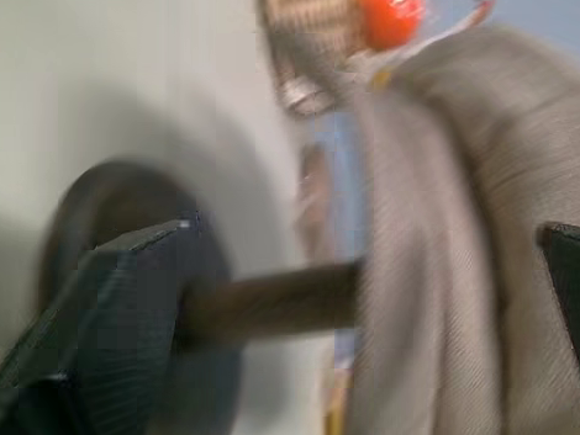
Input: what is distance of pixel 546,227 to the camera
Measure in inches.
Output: 4.0
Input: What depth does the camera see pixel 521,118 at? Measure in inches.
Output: 6.0
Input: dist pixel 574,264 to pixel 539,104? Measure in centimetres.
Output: 8.5
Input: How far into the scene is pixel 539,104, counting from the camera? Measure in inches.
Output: 6.1
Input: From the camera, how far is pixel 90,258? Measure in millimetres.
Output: 73
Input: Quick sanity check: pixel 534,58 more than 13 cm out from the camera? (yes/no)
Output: yes
